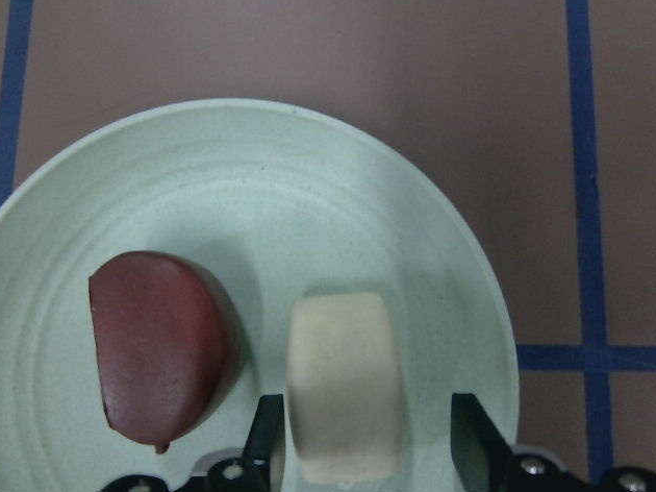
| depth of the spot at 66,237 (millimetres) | 184 |
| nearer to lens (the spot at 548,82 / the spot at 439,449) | spot at 439,449 |
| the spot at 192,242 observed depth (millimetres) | 191 |
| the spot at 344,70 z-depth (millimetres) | 203 |
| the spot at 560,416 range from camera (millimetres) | 185 |
